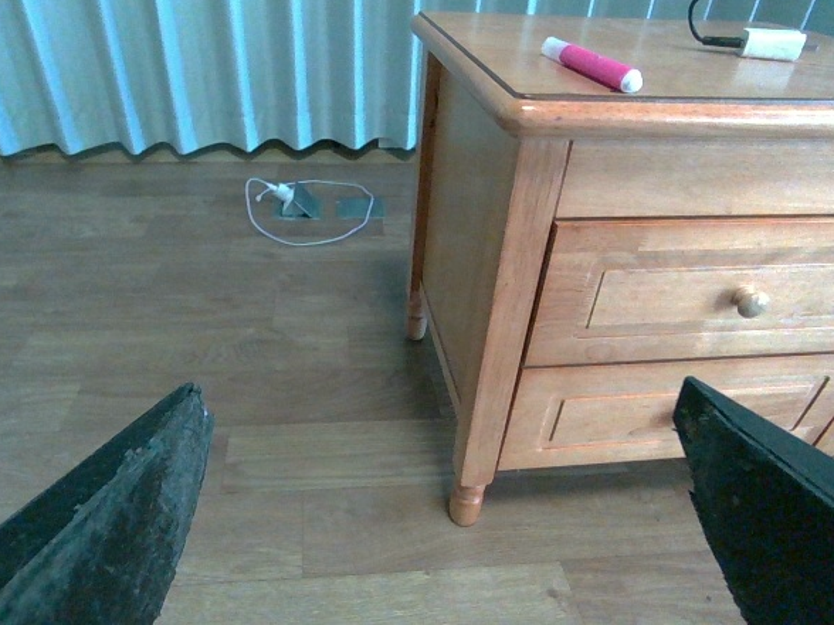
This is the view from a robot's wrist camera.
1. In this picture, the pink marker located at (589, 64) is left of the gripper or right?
Right
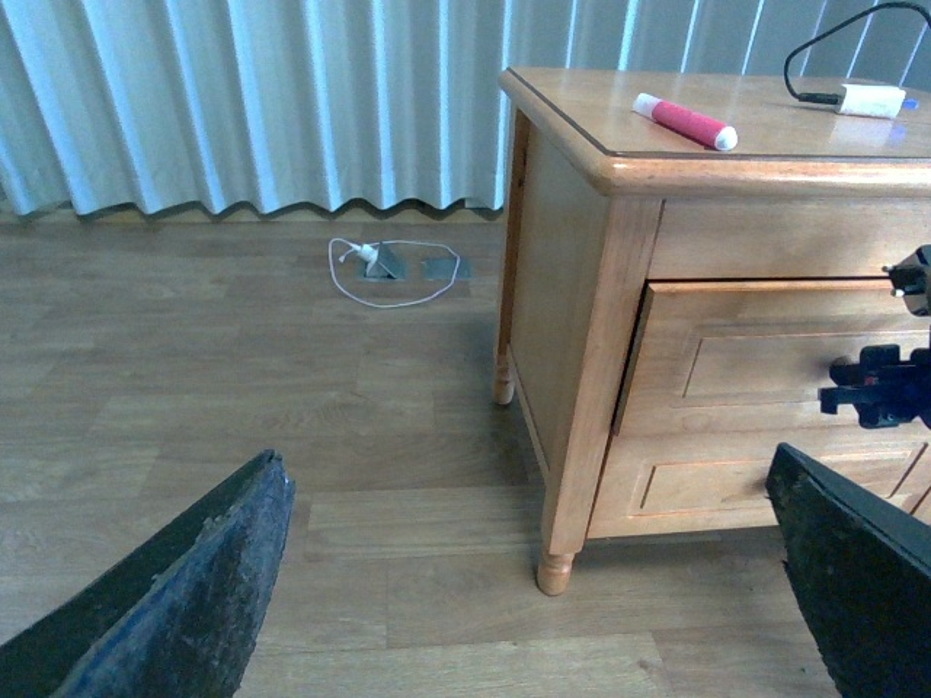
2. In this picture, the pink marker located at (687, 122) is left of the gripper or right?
Right
